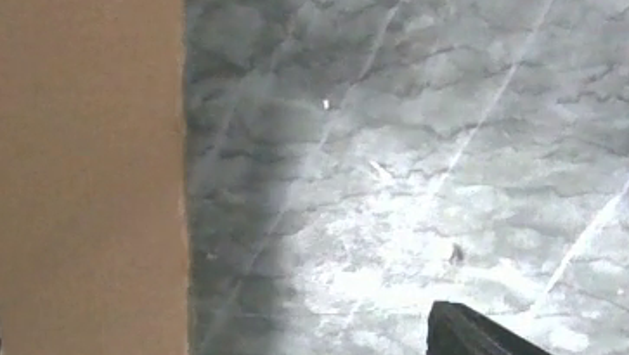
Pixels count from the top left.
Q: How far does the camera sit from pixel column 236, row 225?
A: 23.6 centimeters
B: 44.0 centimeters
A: A: 23.6 centimeters
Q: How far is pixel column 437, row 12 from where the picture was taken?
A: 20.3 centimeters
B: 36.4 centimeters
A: A: 20.3 centimeters
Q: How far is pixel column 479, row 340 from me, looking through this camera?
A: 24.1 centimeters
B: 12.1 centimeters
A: B: 12.1 centimeters
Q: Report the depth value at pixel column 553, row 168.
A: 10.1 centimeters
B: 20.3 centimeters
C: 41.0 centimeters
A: B: 20.3 centimeters
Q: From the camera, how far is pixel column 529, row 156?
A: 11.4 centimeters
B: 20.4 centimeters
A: B: 20.4 centimeters
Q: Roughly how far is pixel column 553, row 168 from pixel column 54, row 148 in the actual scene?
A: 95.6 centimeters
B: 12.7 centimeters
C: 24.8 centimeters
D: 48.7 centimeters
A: B: 12.7 centimeters
